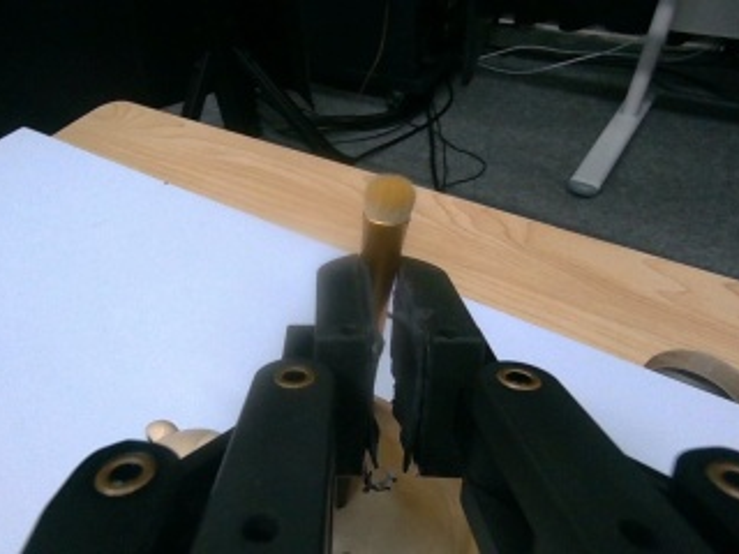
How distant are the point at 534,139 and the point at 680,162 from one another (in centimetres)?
36.1

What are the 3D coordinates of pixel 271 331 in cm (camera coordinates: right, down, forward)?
(-5.3, 2.9, 26.7)

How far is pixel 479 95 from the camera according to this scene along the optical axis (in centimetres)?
165.8

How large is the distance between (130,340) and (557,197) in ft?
3.983

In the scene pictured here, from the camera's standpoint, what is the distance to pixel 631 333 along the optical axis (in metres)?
0.280

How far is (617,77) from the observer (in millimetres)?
1656

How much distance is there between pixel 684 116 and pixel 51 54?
64.30 inches

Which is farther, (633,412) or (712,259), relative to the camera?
(712,259)

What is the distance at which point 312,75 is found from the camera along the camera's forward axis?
1644 millimetres

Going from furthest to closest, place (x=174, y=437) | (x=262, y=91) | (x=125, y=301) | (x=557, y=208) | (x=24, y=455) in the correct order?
(x=262, y=91)
(x=557, y=208)
(x=125, y=301)
(x=24, y=455)
(x=174, y=437)

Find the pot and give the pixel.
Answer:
(416,522)

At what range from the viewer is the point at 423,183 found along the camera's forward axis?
4.490ft

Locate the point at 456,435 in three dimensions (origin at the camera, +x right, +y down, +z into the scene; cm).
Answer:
(1.3, 2.5, 8.0)

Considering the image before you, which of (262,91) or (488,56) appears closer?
(262,91)

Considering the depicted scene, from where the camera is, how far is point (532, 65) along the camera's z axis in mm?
1756

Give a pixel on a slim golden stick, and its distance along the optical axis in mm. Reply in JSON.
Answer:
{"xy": [386, 231], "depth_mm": 89}

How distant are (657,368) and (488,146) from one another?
1293 millimetres

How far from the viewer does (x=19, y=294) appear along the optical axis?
297 millimetres

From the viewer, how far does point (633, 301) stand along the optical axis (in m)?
0.294

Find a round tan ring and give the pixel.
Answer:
(707, 372)
